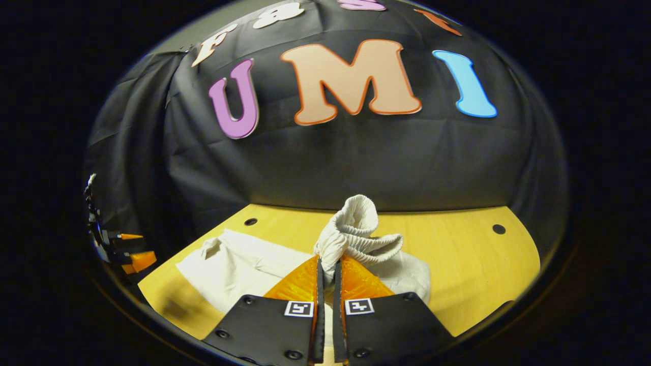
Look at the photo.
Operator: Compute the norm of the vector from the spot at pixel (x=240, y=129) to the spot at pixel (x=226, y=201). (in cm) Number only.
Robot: 50.9
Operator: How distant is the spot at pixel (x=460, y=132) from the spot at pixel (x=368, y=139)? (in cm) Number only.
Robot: 29.1
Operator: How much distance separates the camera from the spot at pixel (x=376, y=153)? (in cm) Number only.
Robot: 45.0
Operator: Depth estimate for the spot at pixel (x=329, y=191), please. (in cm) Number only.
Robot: 57.0
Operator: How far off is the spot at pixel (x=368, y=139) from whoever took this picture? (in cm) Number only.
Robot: 43.4
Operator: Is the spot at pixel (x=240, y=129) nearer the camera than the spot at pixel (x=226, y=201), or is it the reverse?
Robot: spot at pixel (x=240, y=129)
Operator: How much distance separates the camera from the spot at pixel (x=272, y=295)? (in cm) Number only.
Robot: 6.5
